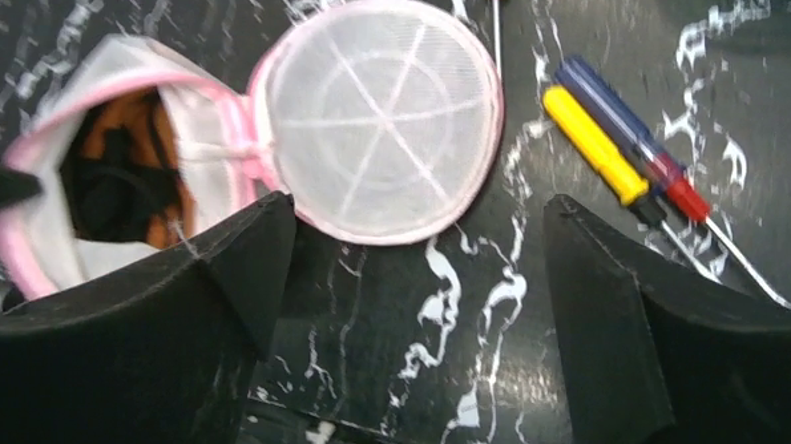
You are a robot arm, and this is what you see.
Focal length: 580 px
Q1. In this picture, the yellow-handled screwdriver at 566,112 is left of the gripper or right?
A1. That's right.

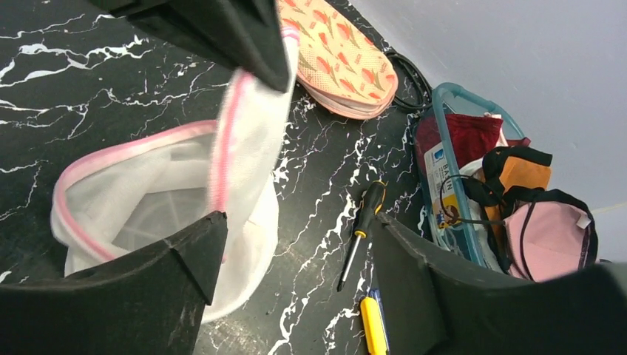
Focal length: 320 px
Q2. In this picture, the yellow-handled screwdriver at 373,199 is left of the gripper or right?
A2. That's right.

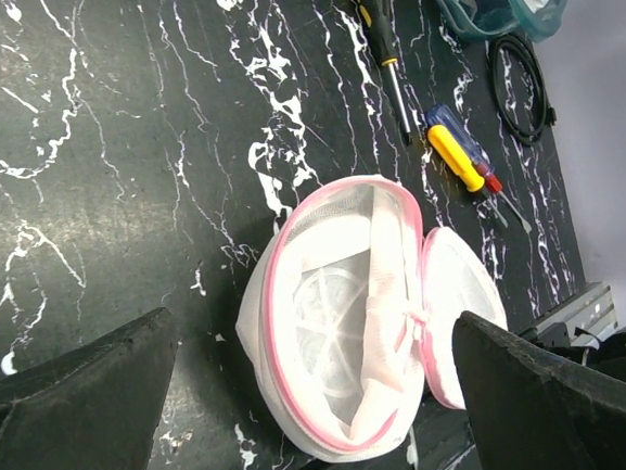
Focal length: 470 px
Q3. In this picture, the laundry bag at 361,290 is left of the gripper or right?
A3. That's right.

